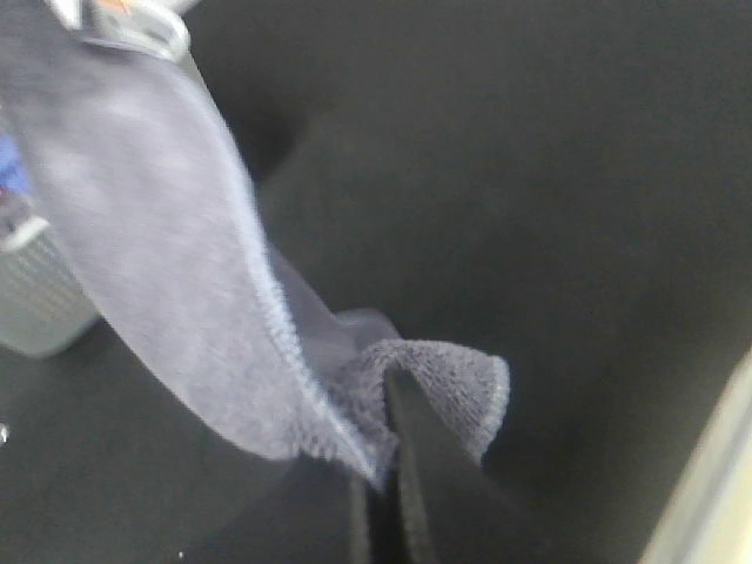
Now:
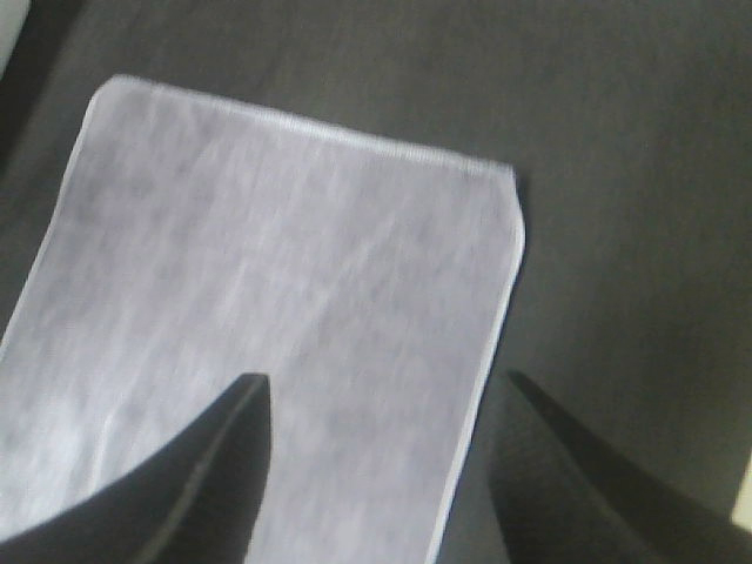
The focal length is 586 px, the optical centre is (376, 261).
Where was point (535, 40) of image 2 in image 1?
[556, 266]
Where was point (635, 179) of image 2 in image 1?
[609, 364]
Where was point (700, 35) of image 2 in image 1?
[661, 284]
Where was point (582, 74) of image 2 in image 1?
[583, 292]
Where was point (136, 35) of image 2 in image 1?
[304, 213]
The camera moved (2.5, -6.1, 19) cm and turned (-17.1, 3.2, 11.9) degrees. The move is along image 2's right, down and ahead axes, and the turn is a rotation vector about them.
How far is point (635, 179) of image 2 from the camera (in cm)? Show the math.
Match in image 1: (609, 364)
Lens distortion: small
With the camera's turn undone = (609, 364) rotated by (17.1, -3.2, -11.9) degrees = (571, 142)
Shift in x = 571 − 635 = -64 px
Pixels from centre = 571 − 376 = 195 px
Depth = (focal length × move right − pixels from centre × move ahead) / shift = (586 × 2.5 − 195 × 19) / (-64) = (1465 − 3705) / (-64) = -2240 / (-64) = 35.0 cm
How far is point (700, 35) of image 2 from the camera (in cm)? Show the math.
Match in image 1: (661, 284)
Lens distortion: small
With the camera's turn undone = (661, 284) rotated by (17.1, -3.2, -11.9) degrees = (614, 50)
Shift in x = 614 − 700 = -86 px
Pixels from centre = 614 − 376 = 238 px
Depth = (focal length × move right − pixels from centre × move ahead) / shift = (586 × 2.5 − 238 × 19) / (-86) = (1465 − 4522) / (-86) = -3057 / (-86) = 35.5 cm
